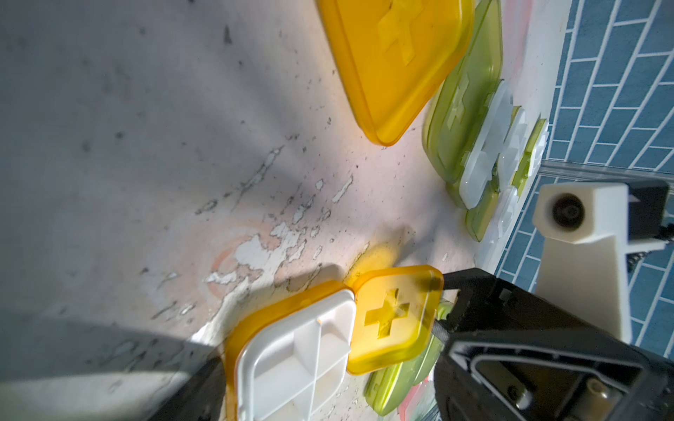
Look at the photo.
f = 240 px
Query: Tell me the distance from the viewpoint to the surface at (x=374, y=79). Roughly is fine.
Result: Approximately 4 inches.
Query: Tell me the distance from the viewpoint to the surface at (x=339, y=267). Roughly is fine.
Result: Approximately 5 inches.
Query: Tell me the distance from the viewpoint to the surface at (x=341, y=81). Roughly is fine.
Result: Approximately 4 inches.
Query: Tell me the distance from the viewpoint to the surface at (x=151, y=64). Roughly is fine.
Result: Approximately 2 inches.
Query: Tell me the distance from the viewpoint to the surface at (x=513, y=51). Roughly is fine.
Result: Approximately 9 inches.
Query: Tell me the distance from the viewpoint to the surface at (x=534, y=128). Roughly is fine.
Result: Approximately 17 inches.
